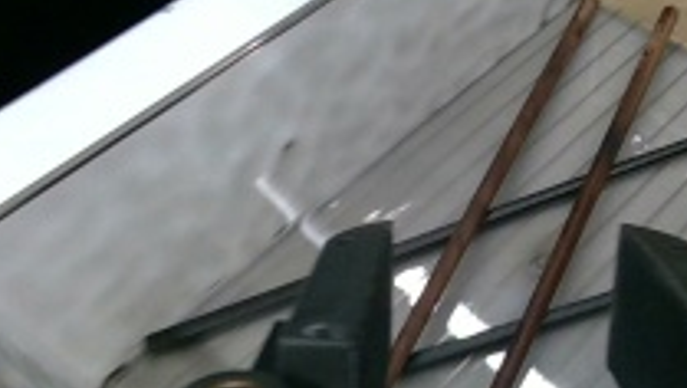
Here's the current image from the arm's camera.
Q1. What is the depth value of pixel (494, 261)? Tell me briefly.
A1. Around 22.5 cm.

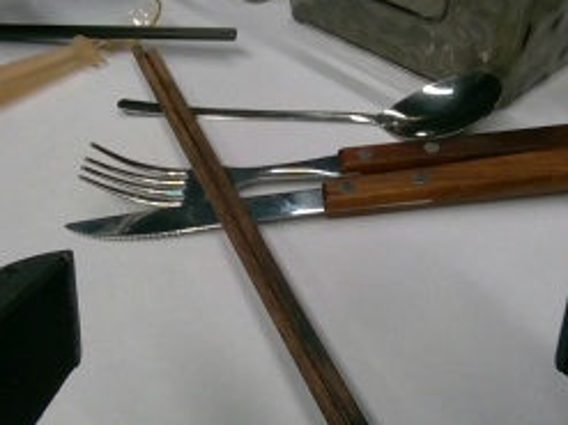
Q2. What is the depth value of pixel (72, 99)? Tell me briefly.
A2. Around 27.3 cm.

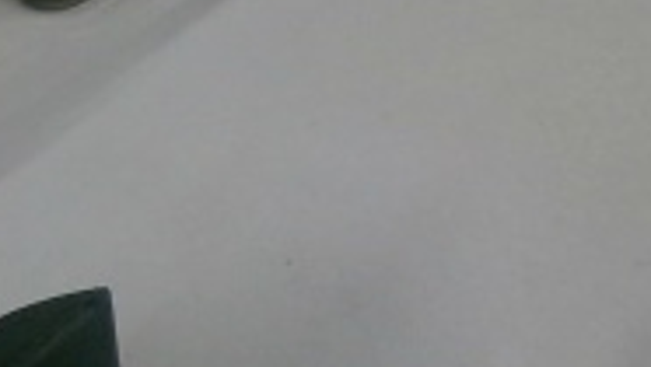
Q3. What is the depth value of pixel (428, 99)? Tell me briefly.
A3. Around 19.8 cm.

